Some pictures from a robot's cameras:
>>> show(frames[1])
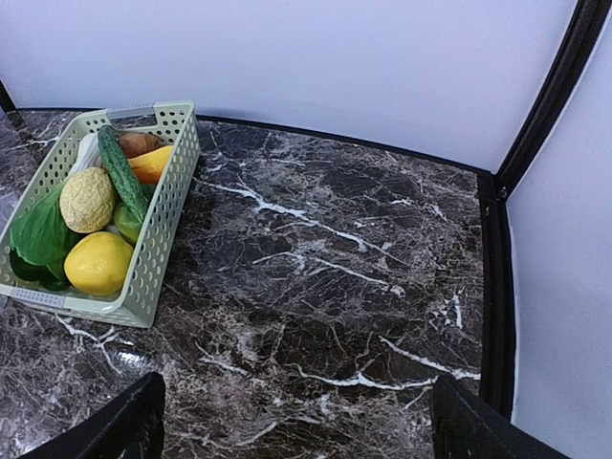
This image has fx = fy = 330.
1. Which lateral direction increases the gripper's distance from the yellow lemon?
Right.
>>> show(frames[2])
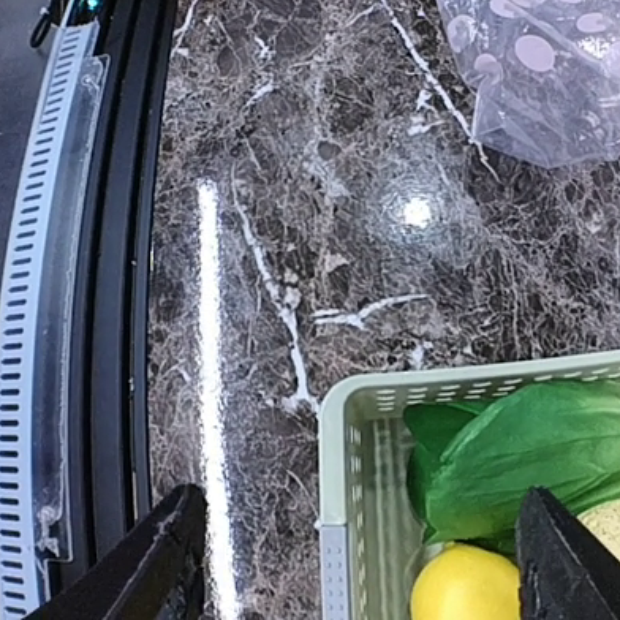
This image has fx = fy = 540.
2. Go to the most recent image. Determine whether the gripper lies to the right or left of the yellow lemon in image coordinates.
Left.
